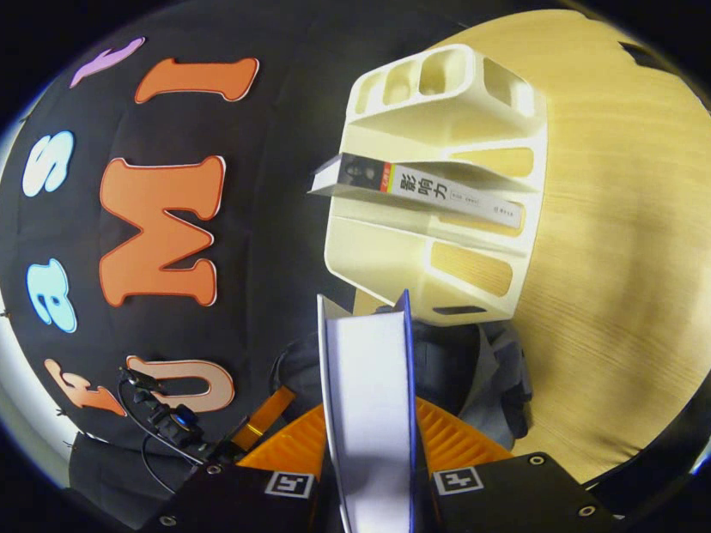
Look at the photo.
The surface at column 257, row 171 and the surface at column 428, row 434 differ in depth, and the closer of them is the surface at column 428, row 434.
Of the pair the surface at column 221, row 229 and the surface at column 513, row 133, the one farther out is the surface at column 221, row 229.
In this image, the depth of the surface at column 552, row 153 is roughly 25.6 centimetres.
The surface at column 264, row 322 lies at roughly 69.4 centimetres from the camera.
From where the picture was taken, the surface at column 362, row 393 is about 9.7 centimetres away.
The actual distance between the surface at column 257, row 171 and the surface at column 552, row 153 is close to 59.5 centimetres.
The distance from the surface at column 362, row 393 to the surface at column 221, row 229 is 61.0 centimetres.
